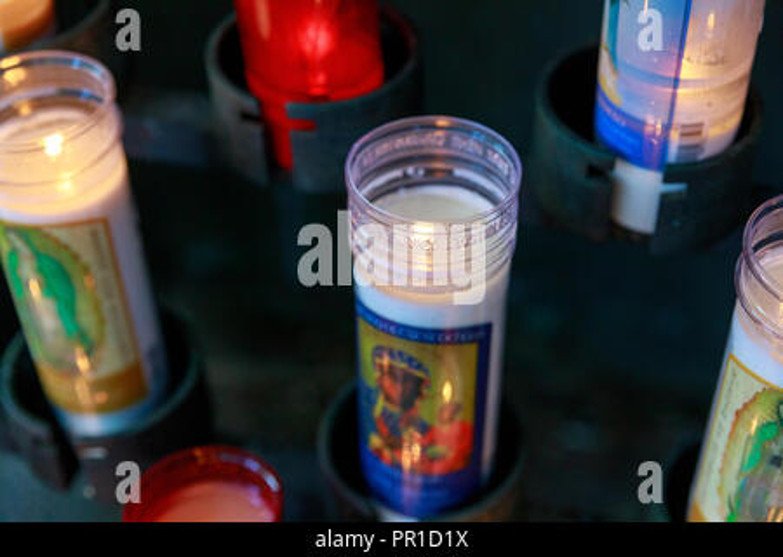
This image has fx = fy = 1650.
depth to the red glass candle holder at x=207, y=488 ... 70.2 centimeters.
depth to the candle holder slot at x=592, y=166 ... 63.2 centimeters.
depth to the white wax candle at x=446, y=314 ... 62.5 centimeters.
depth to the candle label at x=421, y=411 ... 65.8 centimeters.
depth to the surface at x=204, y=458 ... 69.9 centimeters.
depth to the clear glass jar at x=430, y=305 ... 62.1 centimeters.
